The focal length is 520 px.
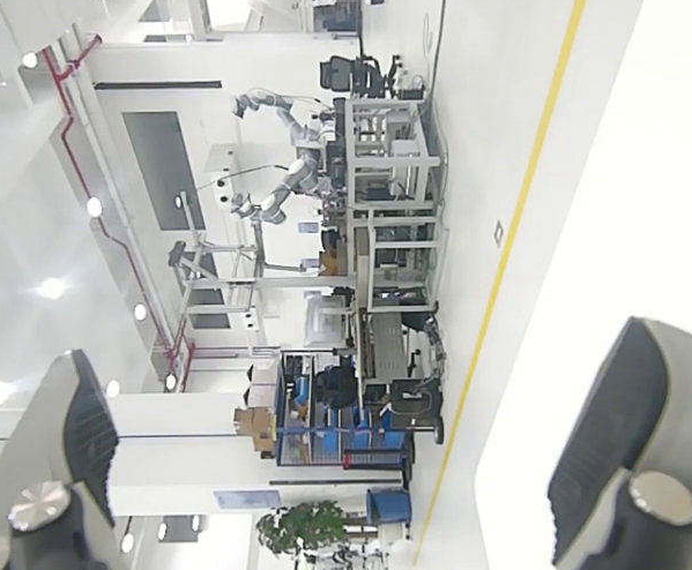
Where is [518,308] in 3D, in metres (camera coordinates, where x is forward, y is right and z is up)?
(2.774, 0.920, -0.142)

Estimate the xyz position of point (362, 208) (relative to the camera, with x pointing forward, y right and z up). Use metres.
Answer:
(4.655, 0.137, 0.655)

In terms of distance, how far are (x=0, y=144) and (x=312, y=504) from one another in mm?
5785

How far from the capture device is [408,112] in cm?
498.7

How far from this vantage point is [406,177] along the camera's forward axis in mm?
4602

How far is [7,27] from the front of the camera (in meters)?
5.053

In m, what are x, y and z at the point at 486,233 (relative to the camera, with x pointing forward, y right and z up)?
(3.307, 0.888, 0.307)

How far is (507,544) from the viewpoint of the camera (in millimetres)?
786

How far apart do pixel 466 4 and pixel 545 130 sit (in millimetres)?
1896

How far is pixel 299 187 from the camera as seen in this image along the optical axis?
4490 millimetres

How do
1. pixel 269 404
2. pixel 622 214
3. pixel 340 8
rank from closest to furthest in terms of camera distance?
pixel 622 214, pixel 269 404, pixel 340 8

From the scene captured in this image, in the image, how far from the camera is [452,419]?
4.228 m

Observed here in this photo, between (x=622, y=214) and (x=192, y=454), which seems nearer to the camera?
(x=622, y=214)

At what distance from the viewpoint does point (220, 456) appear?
6711mm

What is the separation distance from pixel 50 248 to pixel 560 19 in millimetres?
6510

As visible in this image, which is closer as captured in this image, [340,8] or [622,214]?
[622,214]

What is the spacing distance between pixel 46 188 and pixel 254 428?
4075 mm

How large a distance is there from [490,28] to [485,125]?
56.5cm

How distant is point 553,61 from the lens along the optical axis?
2342 mm

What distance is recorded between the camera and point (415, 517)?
592.3 cm

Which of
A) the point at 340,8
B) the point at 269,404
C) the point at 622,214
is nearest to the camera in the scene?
the point at 622,214

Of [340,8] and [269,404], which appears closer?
[269,404]

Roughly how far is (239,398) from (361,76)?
451.4 centimetres
